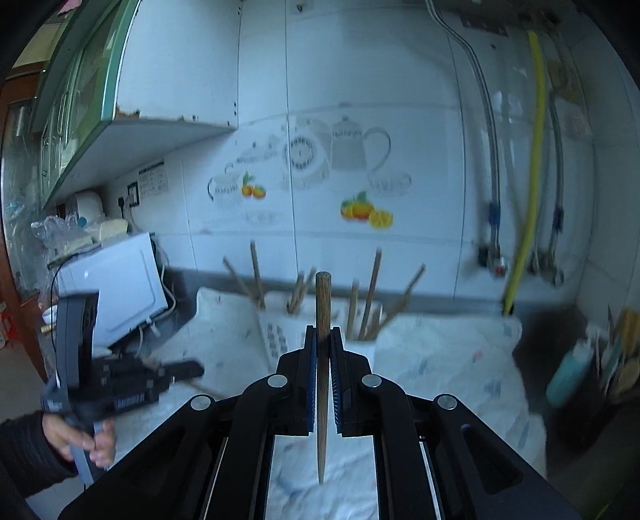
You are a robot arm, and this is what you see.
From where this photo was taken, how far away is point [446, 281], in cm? roughly 43.2 cm
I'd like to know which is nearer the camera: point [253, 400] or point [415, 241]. point [253, 400]
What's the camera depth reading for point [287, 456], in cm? roughly 26.6 cm
